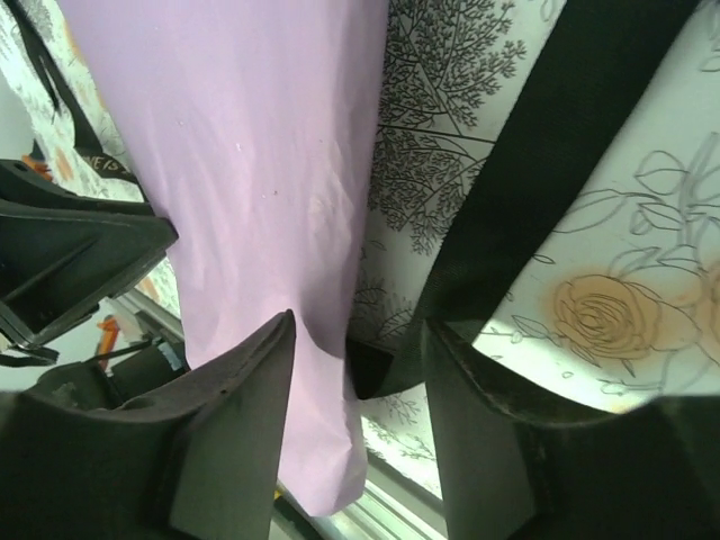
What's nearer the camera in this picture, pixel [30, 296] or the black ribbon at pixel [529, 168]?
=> Of the two, pixel [30, 296] and the black ribbon at pixel [529, 168], the one nearest the camera is the black ribbon at pixel [529, 168].
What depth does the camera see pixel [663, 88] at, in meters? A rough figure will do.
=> From where the picture was taken, pixel [663, 88] is about 0.09m away.
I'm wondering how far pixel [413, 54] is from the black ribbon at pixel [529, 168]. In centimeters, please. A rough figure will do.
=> The real-world distance between the black ribbon at pixel [529, 168] and pixel [413, 54] is approximately 5cm.
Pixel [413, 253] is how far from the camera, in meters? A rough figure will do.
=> The distance from the camera to pixel [413, 253] is 0.16m.
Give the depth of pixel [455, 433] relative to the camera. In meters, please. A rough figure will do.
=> Seen from the camera, pixel [455, 433] lies at a depth of 0.10m.
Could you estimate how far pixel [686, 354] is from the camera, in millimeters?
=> The z-distance from the camera to pixel [686, 354] is 108mm.
